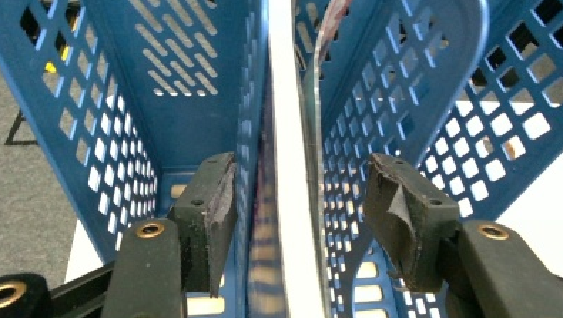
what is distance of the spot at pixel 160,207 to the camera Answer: 33 centimeters or so.
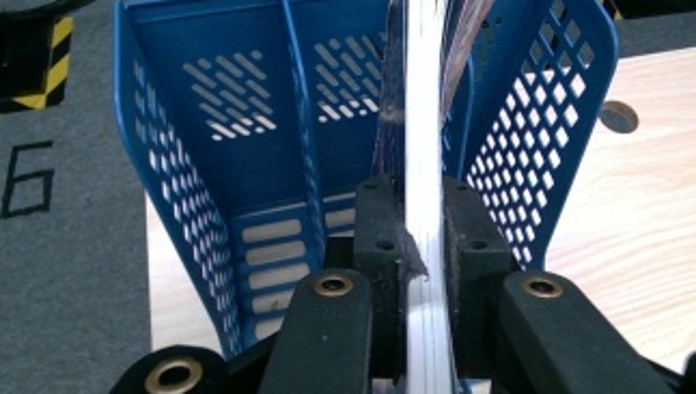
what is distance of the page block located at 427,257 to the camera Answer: 9 centimeters or so.
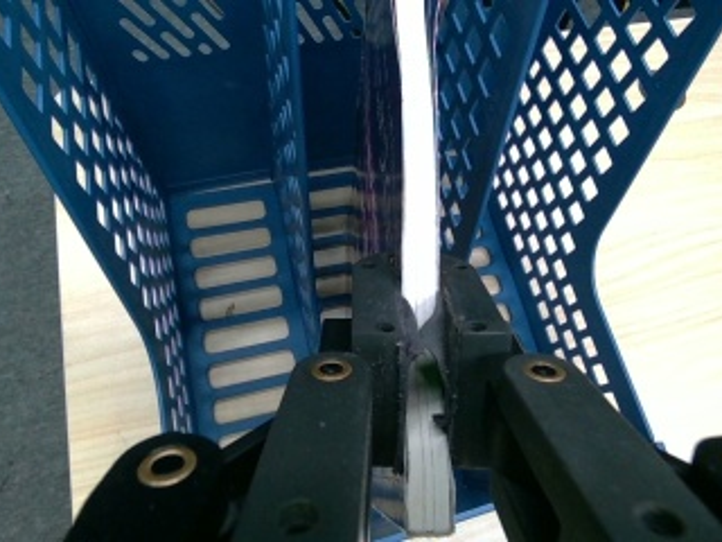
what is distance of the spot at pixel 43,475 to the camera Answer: 87 centimeters or so.
